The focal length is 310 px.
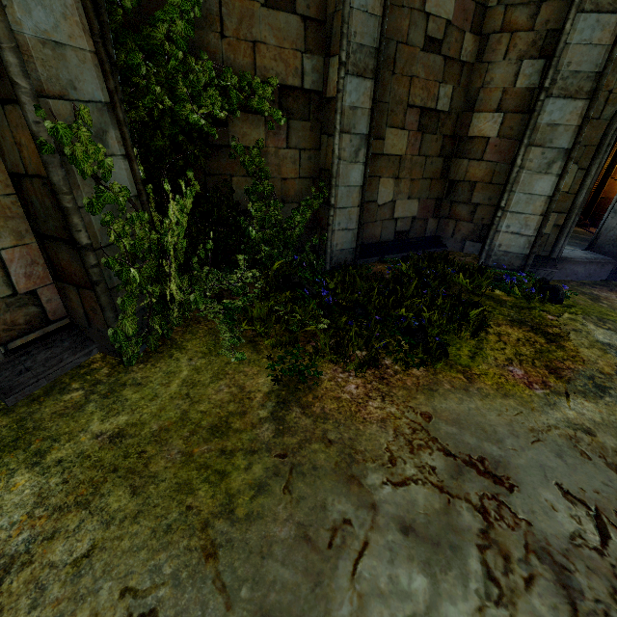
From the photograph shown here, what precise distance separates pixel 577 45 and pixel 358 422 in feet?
23.9

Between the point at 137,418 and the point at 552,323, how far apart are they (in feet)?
19.0

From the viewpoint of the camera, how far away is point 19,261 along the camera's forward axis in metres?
2.98

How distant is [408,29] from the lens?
17.5ft

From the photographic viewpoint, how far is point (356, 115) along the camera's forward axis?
4926mm

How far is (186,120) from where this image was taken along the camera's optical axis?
13.1ft

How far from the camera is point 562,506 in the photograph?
2348 millimetres

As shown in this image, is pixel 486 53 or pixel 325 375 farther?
pixel 486 53

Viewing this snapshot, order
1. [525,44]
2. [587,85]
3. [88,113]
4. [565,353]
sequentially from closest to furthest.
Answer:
[88,113] → [565,353] → [587,85] → [525,44]

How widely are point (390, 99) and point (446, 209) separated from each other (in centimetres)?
292

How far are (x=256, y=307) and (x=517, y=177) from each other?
5951 mm

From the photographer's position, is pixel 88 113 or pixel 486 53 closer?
pixel 88 113

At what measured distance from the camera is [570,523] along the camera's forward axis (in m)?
2.25

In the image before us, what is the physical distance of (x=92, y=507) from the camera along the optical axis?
85.0 inches

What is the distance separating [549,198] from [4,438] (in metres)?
8.73

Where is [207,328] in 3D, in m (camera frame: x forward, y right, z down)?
(3.97, -1.30, 0.25)

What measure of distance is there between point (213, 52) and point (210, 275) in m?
2.96

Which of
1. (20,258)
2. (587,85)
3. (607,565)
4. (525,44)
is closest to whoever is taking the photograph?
(607,565)

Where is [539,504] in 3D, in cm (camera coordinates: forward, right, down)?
(235, 176, 149)

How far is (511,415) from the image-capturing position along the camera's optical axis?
3105 millimetres

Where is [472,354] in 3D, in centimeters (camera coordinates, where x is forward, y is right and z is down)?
(394, 210, 58)

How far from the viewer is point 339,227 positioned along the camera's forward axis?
18.6ft

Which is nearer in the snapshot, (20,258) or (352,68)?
(20,258)
